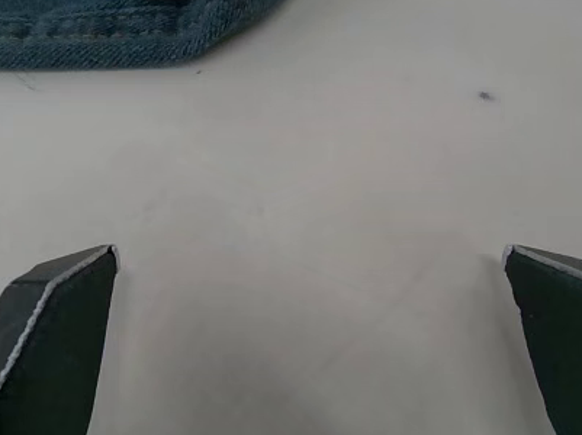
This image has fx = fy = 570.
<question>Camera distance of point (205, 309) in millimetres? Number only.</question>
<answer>110</answer>
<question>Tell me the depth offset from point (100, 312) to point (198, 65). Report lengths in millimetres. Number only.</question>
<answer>61</answer>
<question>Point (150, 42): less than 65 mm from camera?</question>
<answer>Nope.</answer>
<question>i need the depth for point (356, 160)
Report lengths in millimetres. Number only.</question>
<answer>127</answer>
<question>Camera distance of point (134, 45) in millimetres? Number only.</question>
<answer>154</answer>
